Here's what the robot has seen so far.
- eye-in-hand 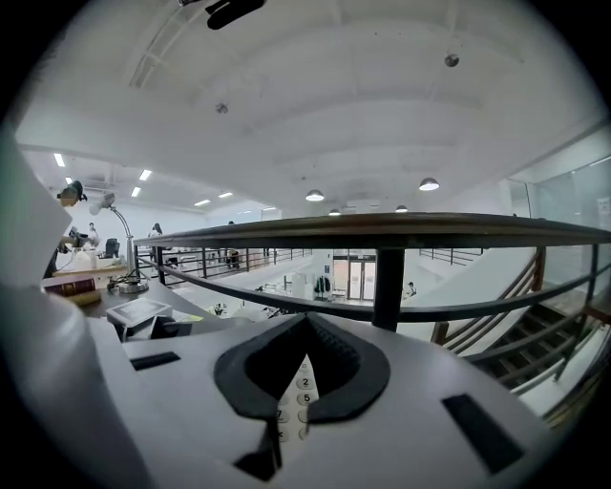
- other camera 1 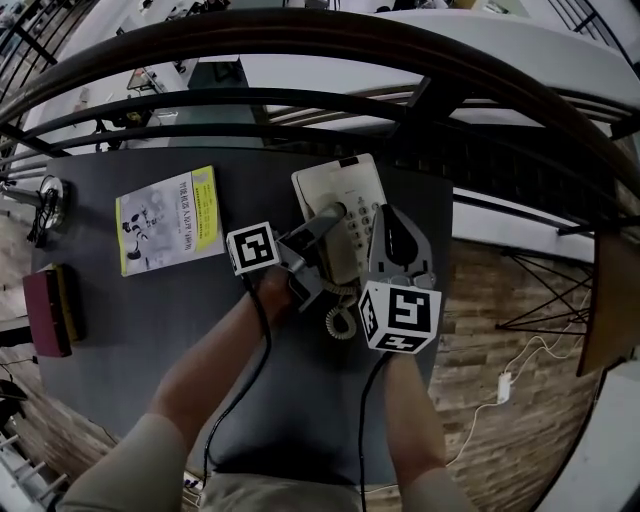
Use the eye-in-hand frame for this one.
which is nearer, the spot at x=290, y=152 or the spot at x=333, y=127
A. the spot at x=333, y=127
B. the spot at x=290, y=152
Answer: A
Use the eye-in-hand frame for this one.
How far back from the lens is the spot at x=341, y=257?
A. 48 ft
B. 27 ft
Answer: B
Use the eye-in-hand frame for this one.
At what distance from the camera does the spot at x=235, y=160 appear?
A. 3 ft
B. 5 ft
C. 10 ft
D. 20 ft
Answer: C
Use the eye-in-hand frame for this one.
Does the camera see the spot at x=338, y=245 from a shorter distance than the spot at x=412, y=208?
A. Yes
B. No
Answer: A
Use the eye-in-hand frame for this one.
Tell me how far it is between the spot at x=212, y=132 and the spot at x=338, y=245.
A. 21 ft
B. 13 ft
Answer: B
